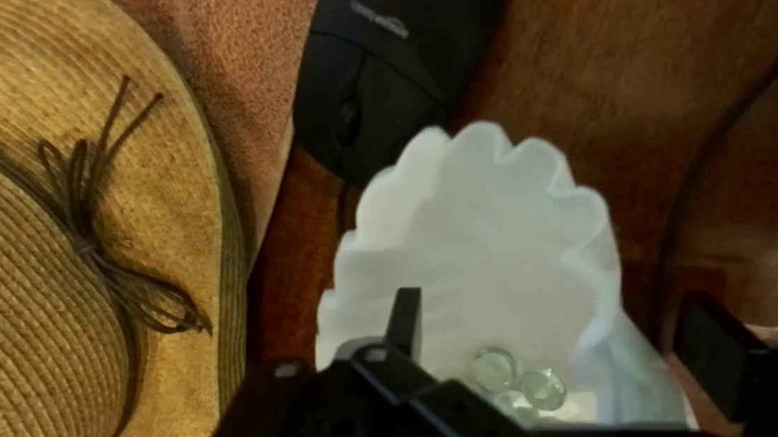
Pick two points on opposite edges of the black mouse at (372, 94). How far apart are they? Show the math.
Physical size ≈ 6.3 cm
Opposite edges: (296, 94), (466, 94)
Size in the image = 466 − 296 = 170 px
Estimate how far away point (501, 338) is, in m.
0.177
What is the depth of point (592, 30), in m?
0.177
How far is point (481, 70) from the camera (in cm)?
18.9
